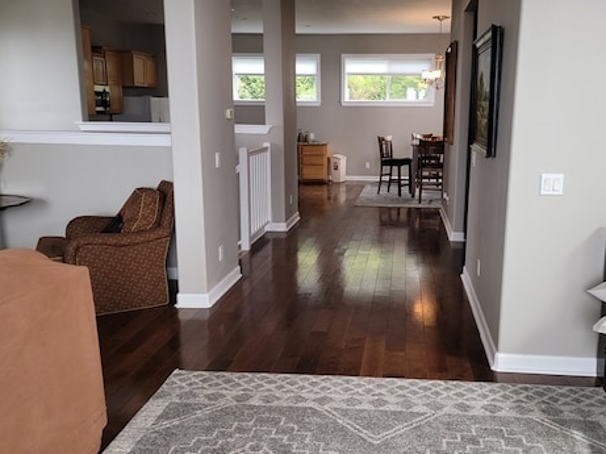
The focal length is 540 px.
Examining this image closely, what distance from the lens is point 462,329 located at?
346 cm

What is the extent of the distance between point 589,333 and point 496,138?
1174mm

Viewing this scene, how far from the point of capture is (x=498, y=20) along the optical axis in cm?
308

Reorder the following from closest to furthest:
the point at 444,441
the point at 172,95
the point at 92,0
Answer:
the point at 444,441, the point at 172,95, the point at 92,0

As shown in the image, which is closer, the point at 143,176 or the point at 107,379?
the point at 107,379

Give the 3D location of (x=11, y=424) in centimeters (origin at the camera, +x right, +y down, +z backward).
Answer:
(-89, 60, -174)

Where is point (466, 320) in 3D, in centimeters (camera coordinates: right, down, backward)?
(112, 64, -362)

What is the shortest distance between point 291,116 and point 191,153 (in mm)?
2820

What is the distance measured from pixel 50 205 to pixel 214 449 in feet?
9.71

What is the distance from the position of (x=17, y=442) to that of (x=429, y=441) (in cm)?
153

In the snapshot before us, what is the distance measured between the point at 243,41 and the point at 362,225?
5808 millimetres

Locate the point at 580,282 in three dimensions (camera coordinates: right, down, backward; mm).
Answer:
(1443, 288, -2697)

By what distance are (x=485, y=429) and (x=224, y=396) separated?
4.07 feet

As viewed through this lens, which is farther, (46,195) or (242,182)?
(242,182)

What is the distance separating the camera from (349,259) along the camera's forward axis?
16.9 ft

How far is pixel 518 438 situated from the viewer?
2260 mm

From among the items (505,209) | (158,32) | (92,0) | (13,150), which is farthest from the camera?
(158,32)

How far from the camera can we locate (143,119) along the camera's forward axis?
29.7 ft

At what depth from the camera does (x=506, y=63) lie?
2.82 meters

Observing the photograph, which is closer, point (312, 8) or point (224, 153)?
point (224, 153)

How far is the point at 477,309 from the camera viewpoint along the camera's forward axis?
3.58 metres

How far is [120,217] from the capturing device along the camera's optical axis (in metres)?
4.07

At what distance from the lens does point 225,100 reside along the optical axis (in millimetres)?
4236
